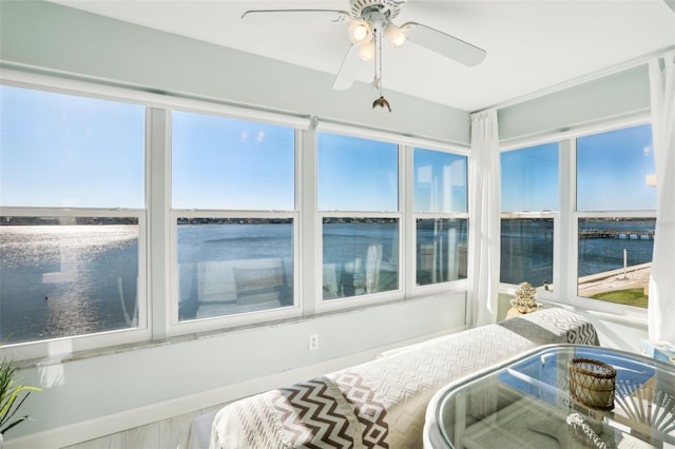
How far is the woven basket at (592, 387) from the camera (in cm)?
110.9
